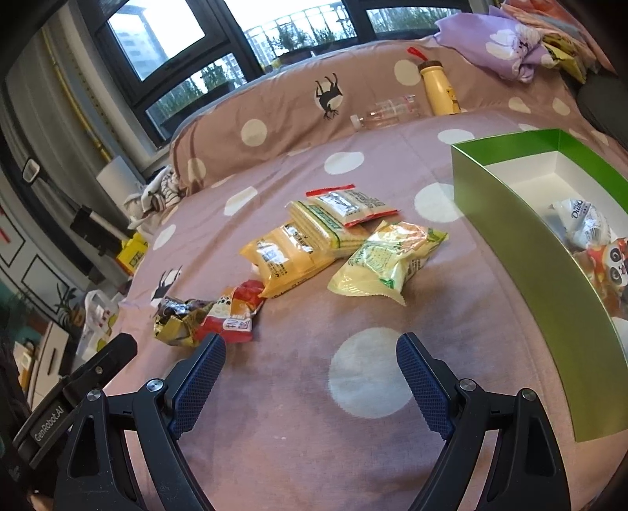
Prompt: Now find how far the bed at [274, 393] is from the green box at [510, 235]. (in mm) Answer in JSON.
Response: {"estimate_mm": 225}

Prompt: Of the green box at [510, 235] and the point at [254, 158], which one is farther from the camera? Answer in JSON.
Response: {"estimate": "point at [254, 158]"}

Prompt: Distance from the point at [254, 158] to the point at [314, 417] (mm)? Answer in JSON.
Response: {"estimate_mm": 573}

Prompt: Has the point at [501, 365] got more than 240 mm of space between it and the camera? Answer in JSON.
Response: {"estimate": false}

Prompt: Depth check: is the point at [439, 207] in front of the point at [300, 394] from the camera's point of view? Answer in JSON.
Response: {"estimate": false}

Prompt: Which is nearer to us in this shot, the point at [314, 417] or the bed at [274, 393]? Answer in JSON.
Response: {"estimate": "point at [314, 417]"}

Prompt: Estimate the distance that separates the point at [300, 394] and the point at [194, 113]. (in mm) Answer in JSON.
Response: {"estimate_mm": 768}

